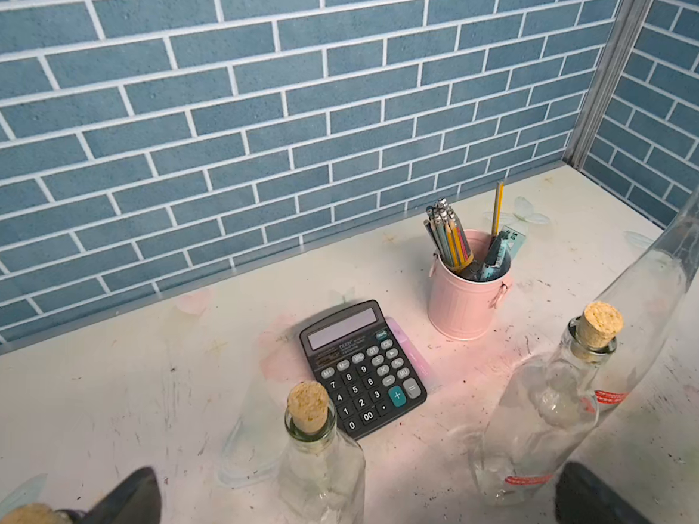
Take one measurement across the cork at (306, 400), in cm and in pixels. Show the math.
Real size ~ 2.7 cm
Endpoints: (299, 384), (320, 428)
Size in pixels = sqrt((320 - 299)**2 + (428 - 384)**2) = 49 px
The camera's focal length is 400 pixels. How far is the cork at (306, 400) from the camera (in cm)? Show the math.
Depth = focal length * real size / size in pixels = 400 * 2.7 / 49 = 22.0 cm
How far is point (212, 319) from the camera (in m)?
0.58
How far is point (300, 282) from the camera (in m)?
0.63
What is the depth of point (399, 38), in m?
0.56
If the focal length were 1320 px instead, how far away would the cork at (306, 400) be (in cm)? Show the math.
Depth = focal length * real size / size in pixels = 1320 * 2.7 / 49 = 72.7 cm
